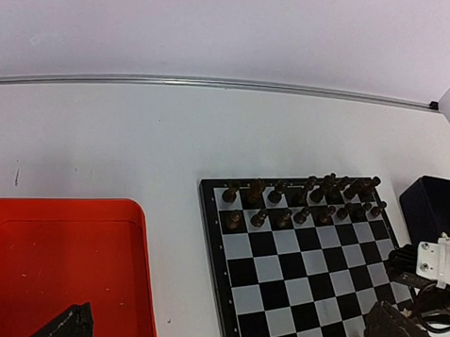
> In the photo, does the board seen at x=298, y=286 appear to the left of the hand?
Nope
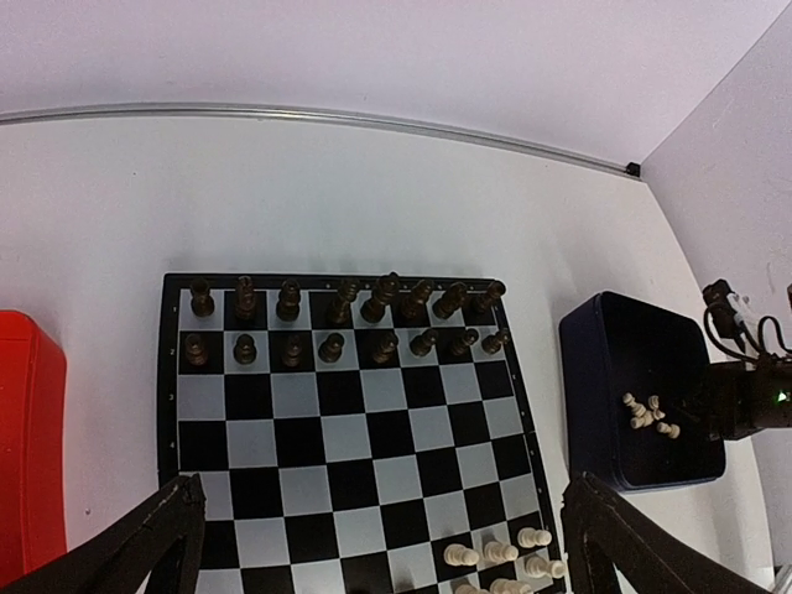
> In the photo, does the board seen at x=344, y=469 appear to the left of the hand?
Yep
